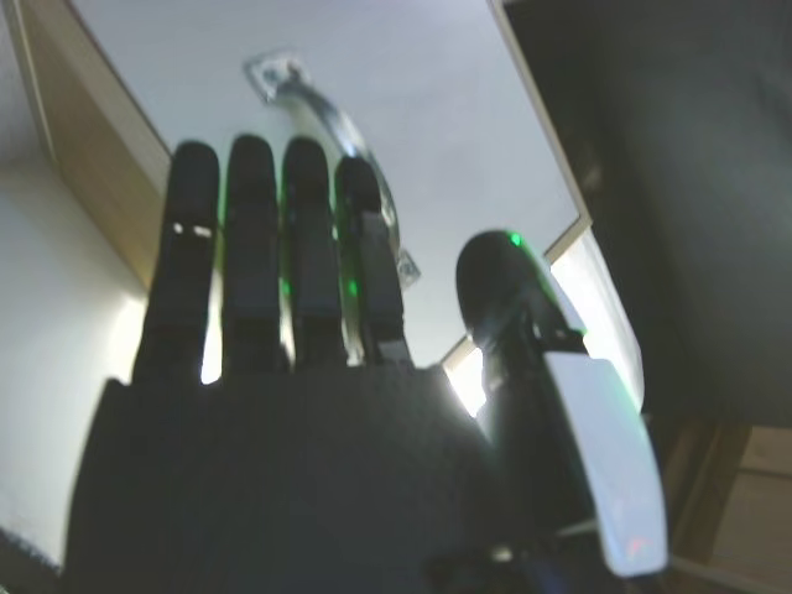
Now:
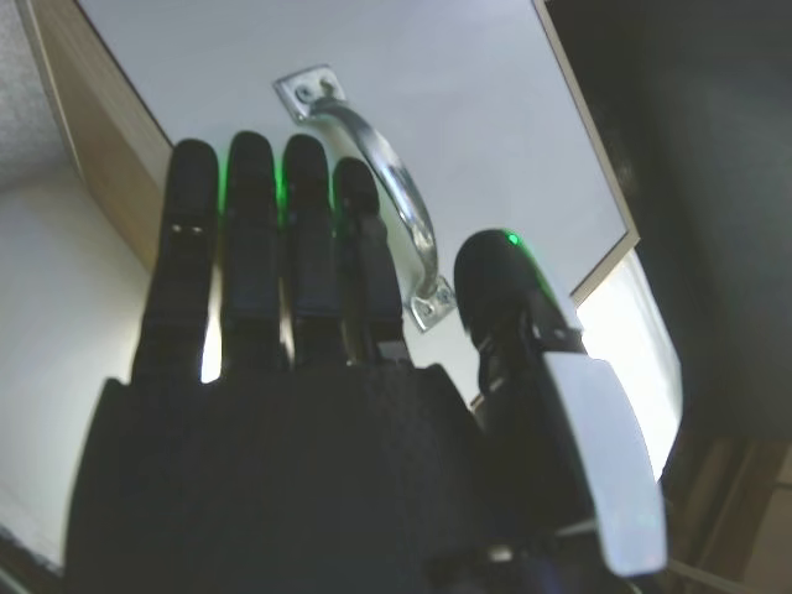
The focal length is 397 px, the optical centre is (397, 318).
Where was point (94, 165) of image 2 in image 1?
[69, 147]
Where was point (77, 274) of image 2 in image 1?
[50, 258]
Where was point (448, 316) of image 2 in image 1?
[412, 287]
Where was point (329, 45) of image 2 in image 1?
[296, 34]
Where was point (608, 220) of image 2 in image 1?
[563, 206]
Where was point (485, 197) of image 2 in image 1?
[445, 179]
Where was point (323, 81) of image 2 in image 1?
[290, 65]
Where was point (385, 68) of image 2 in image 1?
[349, 57]
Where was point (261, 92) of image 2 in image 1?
[232, 75]
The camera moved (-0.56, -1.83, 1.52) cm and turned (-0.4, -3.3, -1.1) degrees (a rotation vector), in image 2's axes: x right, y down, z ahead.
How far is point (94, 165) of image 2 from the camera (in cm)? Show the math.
In image 1: (69, 147)
Lens distortion: too large to triangulate
Depth by eye ≈ 21.2 cm
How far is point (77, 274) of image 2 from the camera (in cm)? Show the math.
In image 1: (50, 258)
Lens distortion: too large to triangulate
Depth by eye ≈ 27.5 cm
